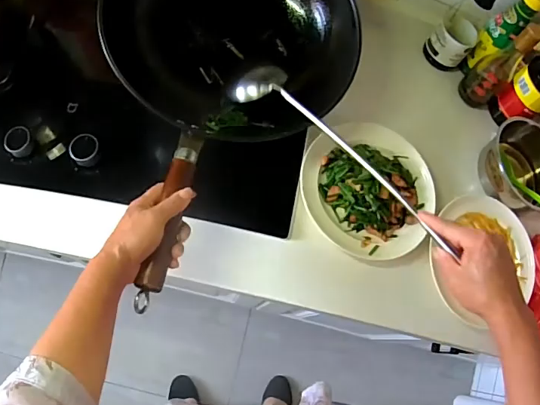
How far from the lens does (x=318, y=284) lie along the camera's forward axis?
656mm

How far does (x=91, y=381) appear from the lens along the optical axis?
0.38m

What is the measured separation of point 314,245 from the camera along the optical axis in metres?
0.66

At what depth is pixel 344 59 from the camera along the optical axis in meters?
0.61

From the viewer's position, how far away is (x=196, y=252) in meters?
0.65

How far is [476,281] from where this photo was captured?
1.353 feet

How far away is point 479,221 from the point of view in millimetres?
705

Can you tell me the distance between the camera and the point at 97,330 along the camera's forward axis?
1.340ft

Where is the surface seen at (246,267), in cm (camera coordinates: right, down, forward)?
(-3.4, 9.2, 65.1)

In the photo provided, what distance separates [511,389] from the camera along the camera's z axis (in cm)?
37.6
